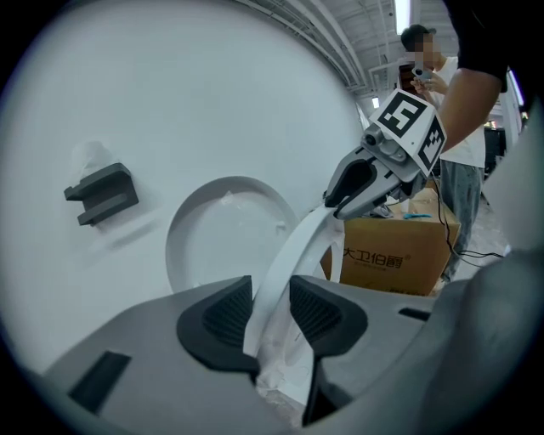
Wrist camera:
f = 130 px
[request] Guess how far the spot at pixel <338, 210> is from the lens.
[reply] 17.1 centimetres
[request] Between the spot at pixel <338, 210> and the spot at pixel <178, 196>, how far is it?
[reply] 42.5 centimetres
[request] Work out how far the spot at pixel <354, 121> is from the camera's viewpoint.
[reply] 195.8 centimetres
